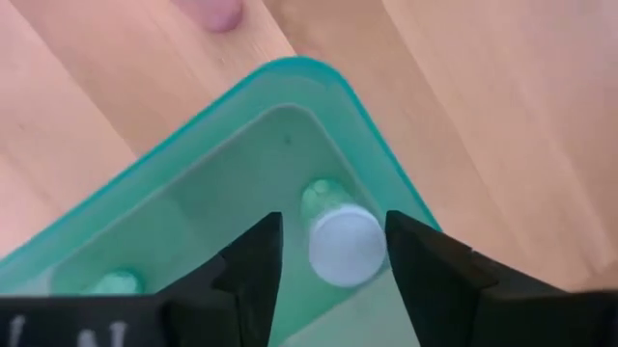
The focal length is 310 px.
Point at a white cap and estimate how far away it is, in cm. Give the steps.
Pixel: (346, 232)
Opposite edges: (311, 264), (382, 229)
Span in the image = √((382 - 311)² + (264 - 229)²) = 79 px
Real span ≈ 2.5 cm
Depth = focal length · real span / span in the image = 310 · 2.5 / 79 = 9.8 cm
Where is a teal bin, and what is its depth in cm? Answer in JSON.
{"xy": [284, 136], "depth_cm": 15.7}
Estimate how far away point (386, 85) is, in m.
0.156
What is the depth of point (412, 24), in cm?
15.3
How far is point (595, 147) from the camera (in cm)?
16.9
